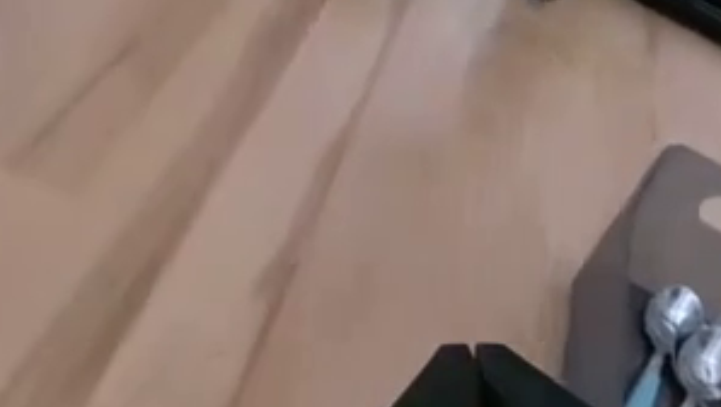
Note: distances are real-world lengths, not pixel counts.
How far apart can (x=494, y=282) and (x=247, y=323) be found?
128 mm

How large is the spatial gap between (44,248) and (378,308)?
0.135 metres

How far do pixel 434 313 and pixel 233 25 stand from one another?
0.198 metres

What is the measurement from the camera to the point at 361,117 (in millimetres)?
422

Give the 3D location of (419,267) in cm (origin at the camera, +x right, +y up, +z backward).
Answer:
(2.8, -3.0, -36.4)

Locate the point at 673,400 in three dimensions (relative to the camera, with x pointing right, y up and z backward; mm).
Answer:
(143, -90, -349)

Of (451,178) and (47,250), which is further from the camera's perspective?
(451,178)

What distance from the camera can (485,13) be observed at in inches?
21.66

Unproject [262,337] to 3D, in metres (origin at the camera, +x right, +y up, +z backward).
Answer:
(-0.038, -0.052, -0.306)

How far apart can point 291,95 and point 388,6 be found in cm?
13.2

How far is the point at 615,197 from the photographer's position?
46.3 centimetres

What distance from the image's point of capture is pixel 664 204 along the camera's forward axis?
0.372m

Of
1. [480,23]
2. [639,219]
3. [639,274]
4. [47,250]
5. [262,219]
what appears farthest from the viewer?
[480,23]

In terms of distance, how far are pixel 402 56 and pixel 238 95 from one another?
12.3cm

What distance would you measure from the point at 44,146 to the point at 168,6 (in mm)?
128

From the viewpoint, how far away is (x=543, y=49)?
548 millimetres

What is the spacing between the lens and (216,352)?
0.964ft

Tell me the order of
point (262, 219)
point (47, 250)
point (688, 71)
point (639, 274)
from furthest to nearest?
point (688, 71)
point (639, 274)
point (262, 219)
point (47, 250)

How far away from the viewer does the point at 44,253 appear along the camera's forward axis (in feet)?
0.974

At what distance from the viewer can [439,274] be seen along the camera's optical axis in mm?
365

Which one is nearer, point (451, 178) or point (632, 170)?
point (451, 178)

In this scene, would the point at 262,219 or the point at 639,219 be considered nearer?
the point at 262,219

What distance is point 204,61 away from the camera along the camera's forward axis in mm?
405
